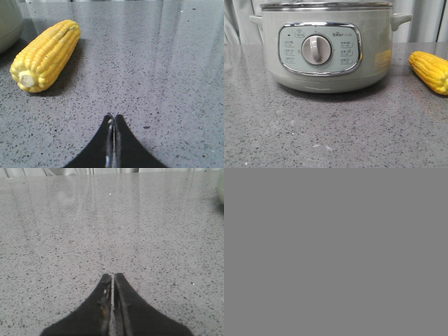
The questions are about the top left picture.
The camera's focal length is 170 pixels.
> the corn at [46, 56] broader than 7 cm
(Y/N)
N
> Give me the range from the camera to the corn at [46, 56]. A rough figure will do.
about 19 cm
